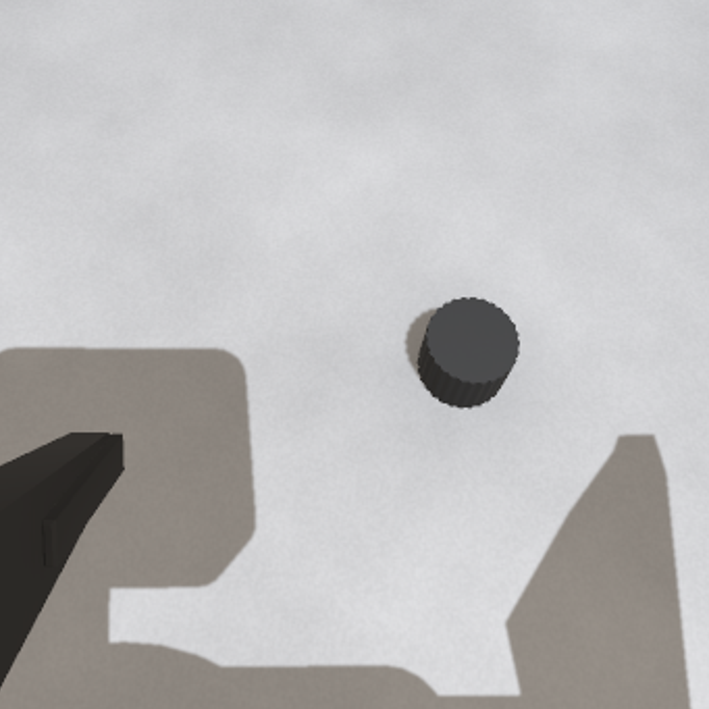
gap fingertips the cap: 1.2 inches
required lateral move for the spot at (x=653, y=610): right
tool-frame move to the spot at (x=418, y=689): 0.0 inches left; 1.6 inches down; 0.2 inches forward
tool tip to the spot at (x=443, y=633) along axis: 0.4 inches
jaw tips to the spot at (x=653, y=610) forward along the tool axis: 0.6 inches
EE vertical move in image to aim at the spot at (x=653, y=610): down
